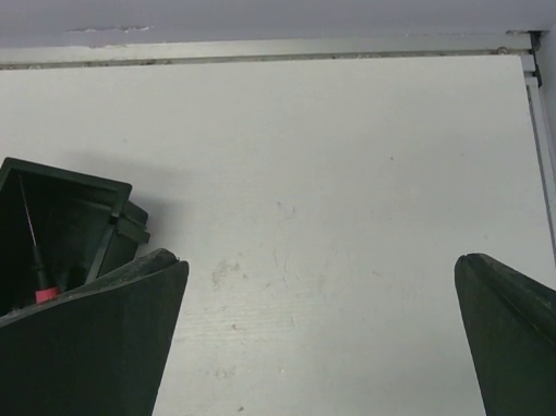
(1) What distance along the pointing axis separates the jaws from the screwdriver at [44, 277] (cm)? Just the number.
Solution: 14.5
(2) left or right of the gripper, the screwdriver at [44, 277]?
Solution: left
